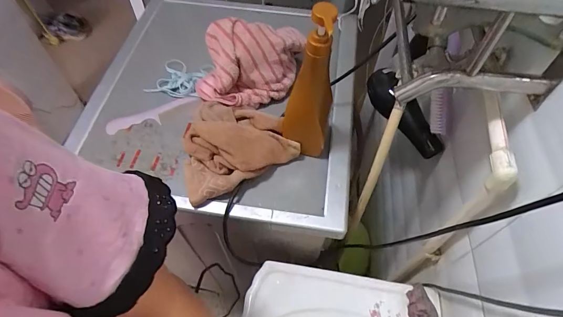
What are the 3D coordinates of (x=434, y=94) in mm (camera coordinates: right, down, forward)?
(300, -126, 647)

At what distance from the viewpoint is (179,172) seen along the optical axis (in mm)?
635

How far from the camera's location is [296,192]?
602 mm

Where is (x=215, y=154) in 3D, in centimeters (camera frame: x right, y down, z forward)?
(-12.2, -0.8, 60.7)

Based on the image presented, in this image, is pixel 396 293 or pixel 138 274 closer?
pixel 138 274

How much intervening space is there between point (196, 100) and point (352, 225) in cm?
43.7

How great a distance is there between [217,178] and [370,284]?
36.3 cm

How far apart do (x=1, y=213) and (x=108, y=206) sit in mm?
68

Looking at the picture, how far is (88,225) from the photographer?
242 mm

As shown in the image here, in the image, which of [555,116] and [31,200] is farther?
[555,116]

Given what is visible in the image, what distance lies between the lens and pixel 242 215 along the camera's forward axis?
580mm

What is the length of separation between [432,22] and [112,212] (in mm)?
368

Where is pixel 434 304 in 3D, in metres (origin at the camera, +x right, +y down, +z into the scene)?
(0.291, 0.278, 0.631)

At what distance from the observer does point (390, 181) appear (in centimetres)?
104.2

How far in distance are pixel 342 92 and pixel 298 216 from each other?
0.901 feet

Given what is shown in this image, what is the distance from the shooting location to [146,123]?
693 millimetres

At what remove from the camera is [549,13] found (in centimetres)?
33.2

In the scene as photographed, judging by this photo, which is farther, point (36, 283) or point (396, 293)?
point (396, 293)

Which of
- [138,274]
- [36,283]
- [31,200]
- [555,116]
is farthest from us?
[555,116]

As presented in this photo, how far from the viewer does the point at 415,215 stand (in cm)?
80.3

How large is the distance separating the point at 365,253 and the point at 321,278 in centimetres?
45.0

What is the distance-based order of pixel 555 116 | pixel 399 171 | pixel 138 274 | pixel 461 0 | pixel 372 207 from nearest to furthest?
pixel 138 274, pixel 461 0, pixel 555 116, pixel 399 171, pixel 372 207

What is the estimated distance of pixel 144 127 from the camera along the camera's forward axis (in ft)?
2.27
